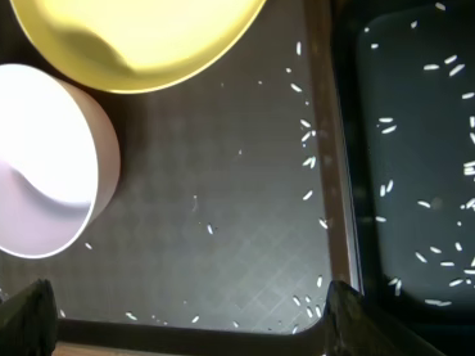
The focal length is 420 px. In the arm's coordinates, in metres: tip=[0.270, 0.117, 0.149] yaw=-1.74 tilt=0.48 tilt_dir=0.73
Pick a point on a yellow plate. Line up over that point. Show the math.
Yellow plate: pixel (135, 4)
Spot straight below the gripper: (290, 191)
Error right in the image ≈ -0.098 m
Error up in the image ≈ 0.109 m
Image right, in the arm's axes = (cos(yaw), sin(yaw)) = (cos(-1.74), sin(-1.74)) = (-0.168, -0.986)
Image up, in the arm's axes = (-sin(yaw), cos(yaw)) = (0.986, -0.168)
Move = error right * image right + error up * image up = -0.098 * (-0.168, -0.986) + 0.109 * (0.986, -0.168) = (0.124, 0.078) m
Goal = tip + move = (0.270, 0.117) + (0.124, 0.078) = (0.394, 0.195) m
Length of the move = sqrt(0.124^2 + 0.078^2) = 0.146 m
Lined up before moving (within 0.02 m)? 0.146 >= 0.02, so no
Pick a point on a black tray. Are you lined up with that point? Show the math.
Black tray: pixel (387, 88)
Spot straight below the gripper: (290, 191)
Error right in the image ≈ 0.046 m
Error up in the image ≈ 0.058 m
Image right, in the arm's axes = (cos(yaw), sin(yaw)) = (cos(-1.74), sin(-1.74)) = (-0.168, -0.986)
Image up, in the arm's axes = (-sin(yaw), cos(yaw)) = (0.986, -0.168)
Move = error right * image right + error up * image up = 0.046 * (-0.168, -0.986) + 0.058 * (0.986, -0.168) = (0.049, -0.055) m
Goal = tip + move = (0.270, 0.117) + (0.049, -0.055) = (0.319, 0.062) m
Length of the move = sqrt(0.049^2 + (-0.055)^2) = 0.074 m
Lined up (within 0.02 m)? 0.074 >= 0.02, so no
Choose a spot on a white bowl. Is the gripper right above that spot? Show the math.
White bowl: pixel (32, 152)
Spot straight below the gripper: (290, 191)
Error right in the image ≈ -0.186 m
Error up in the image ≈ 0.014 m
Image right, in the arm's axes = (cos(yaw), sin(yaw)) = (cos(-1.74), sin(-1.74)) = (-0.168, -0.986)
Image up, in the arm's axes = (-sin(yaw), cos(yaw)) = (0.986, -0.168)
Move = error right * image right + error up * image up = -0.186 * (-0.168, -0.986) + 0.014 * (0.986, -0.168) = (0.045, 0.181) m
Goal = tip + move = (0.270, 0.117) + (0.045, 0.181) = (0.315, 0.298) m
Length of the move = sqrt(0.045^2 + 0.181^2) = 0.187 m
Lined up (within 0.02 m)? 0.187 >= 0.02, so no
